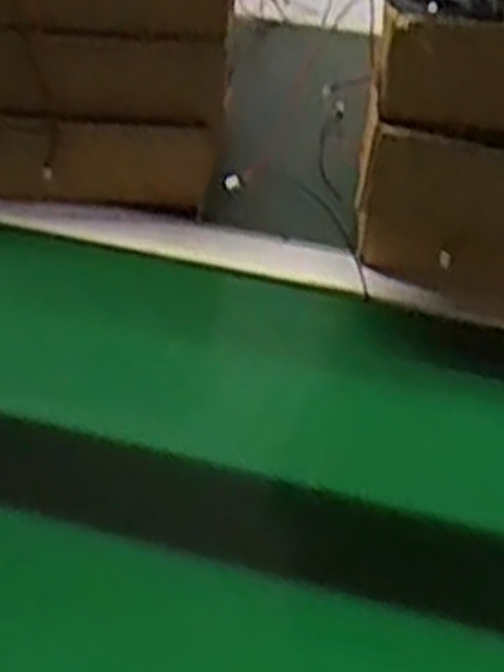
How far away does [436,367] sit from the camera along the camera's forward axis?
794 mm

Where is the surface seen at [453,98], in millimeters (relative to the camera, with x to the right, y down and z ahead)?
(100, -119, 577)

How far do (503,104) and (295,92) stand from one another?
0.268m

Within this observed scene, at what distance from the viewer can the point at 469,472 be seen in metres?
0.812

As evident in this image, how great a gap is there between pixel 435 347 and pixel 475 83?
252 mm

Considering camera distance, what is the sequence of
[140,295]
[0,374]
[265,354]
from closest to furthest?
1. [0,374]
2. [140,295]
3. [265,354]

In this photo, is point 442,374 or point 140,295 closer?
point 140,295

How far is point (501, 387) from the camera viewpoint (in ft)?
2.652

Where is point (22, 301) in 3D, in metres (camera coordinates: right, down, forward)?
(-0.125, -0.019, 0.607)

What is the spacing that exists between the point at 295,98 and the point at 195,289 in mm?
198

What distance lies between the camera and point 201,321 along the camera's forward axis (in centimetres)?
70.9

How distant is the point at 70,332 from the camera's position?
643 mm

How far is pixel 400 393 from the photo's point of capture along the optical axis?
2.585ft

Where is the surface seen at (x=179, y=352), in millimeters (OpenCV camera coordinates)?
(-46, 11, 707)

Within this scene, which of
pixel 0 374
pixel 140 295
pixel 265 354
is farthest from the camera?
pixel 265 354

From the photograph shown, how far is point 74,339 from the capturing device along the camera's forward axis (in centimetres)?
64.8

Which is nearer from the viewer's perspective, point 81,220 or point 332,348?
point 81,220

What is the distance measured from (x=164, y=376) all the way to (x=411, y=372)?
0.184m

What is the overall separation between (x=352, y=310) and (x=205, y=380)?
116 mm

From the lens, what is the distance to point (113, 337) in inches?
26.38

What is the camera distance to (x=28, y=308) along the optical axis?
0.613 metres

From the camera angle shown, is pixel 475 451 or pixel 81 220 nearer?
pixel 81 220

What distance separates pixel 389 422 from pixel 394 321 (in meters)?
0.072
